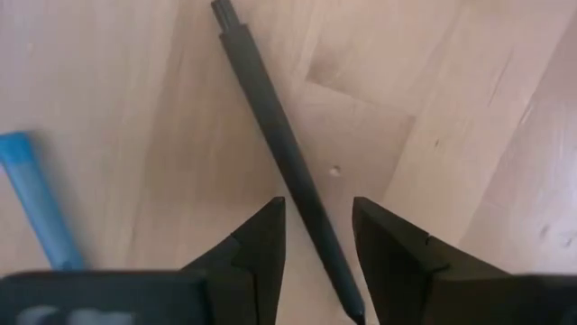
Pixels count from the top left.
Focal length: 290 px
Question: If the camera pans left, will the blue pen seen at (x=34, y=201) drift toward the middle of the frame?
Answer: yes

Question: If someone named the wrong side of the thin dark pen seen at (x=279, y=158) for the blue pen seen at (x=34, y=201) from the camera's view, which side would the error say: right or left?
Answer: right

